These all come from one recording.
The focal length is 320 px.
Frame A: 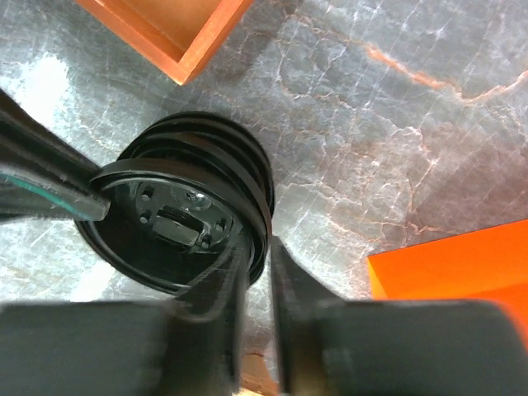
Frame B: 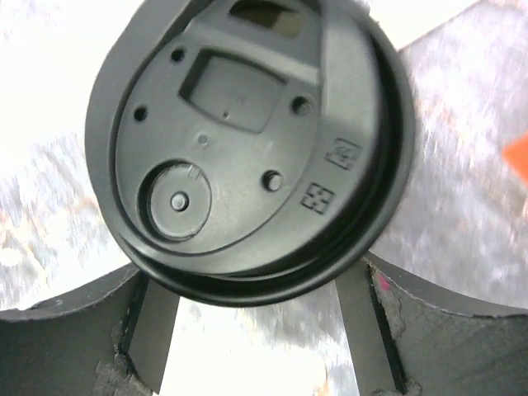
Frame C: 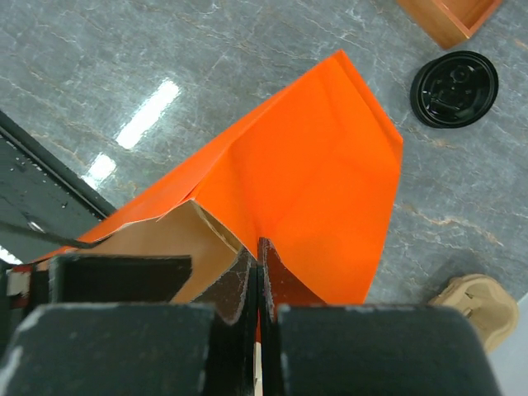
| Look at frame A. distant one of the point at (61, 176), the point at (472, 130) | The point at (472, 130). |
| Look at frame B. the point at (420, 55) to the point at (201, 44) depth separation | 8.7 centimetres. |
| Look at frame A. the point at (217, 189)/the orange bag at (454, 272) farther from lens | The orange bag at (454, 272). |
